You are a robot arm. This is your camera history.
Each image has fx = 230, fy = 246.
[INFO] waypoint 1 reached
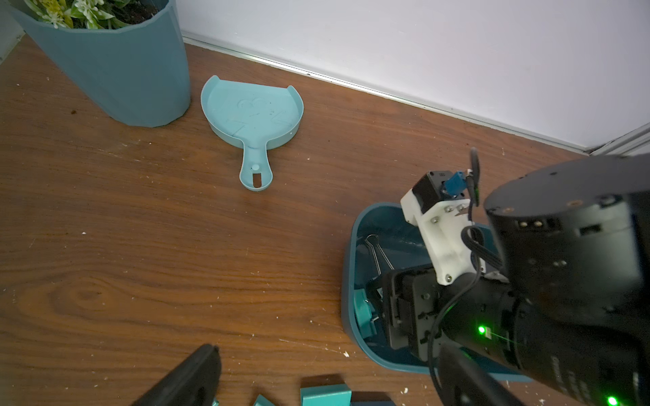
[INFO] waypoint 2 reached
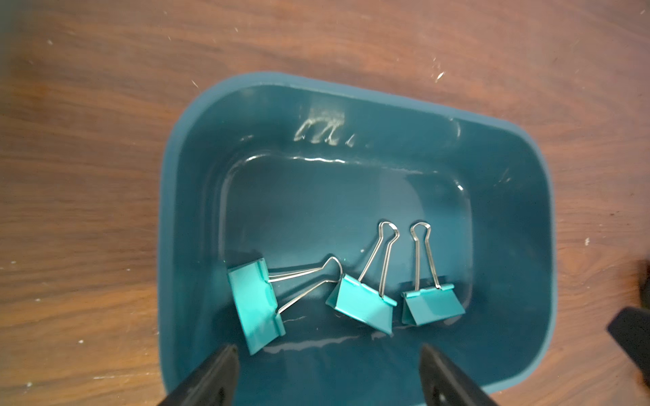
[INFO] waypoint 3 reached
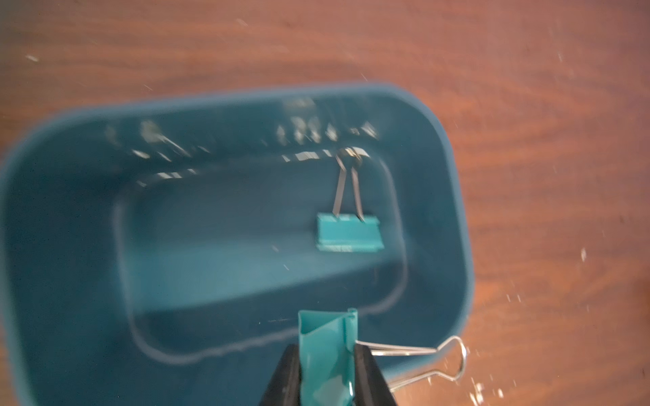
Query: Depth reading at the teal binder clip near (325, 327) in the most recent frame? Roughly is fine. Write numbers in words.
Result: ten centimetres
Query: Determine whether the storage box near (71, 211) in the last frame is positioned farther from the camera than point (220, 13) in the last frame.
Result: nope
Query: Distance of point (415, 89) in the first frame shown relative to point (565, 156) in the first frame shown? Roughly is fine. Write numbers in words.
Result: forty-one centimetres
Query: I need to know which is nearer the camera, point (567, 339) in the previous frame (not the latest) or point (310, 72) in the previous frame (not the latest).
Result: point (310, 72) in the previous frame (not the latest)
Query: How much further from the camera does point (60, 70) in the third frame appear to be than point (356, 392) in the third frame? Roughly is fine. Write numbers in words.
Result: nine centimetres
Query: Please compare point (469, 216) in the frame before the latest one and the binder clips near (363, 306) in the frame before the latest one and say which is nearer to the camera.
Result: the binder clips near (363, 306) in the frame before the latest one
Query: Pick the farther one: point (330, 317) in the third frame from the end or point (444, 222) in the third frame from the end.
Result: point (330, 317) in the third frame from the end
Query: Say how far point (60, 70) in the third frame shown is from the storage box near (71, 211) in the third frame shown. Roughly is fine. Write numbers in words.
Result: twelve centimetres
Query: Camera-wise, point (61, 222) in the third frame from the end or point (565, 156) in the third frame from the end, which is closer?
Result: point (61, 222) in the third frame from the end
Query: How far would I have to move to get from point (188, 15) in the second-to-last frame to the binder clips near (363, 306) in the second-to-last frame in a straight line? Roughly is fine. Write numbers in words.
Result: twenty-three centimetres
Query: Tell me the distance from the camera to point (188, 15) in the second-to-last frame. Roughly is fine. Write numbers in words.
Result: sixteen centimetres
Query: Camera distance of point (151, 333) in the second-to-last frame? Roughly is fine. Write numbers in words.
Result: fifteen centimetres
